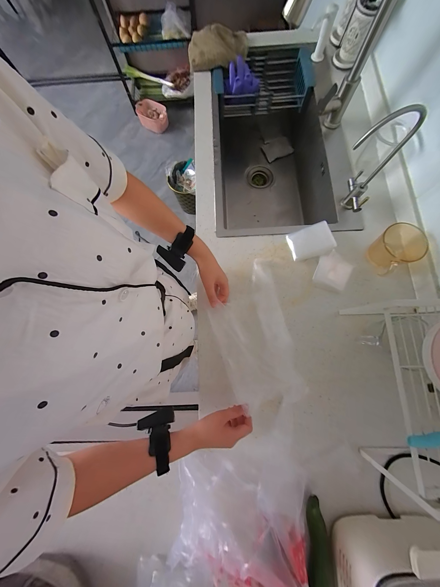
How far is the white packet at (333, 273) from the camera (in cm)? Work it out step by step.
Opposite edges: (334, 250), (322, 286)
True span ≈ 10.3 cm
Apparent span = √((334 - 322)² + (286 - 250)²) = 38 px
Focal length ≈ 200 px
Distance = focal length × true span / apparent span = 200 × 10.3 / 38 = 54.2 cm
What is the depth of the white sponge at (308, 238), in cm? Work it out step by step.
Opposite edges: (290, 250), (332, 234)
True span ≈ 12.5 cm
Apparent span = √((332 - 290)² + (250 - 234)²) = 45 px
Distance = focal length × true span / apparent span = 200 × 12.5 / 45 = 55.6 cm
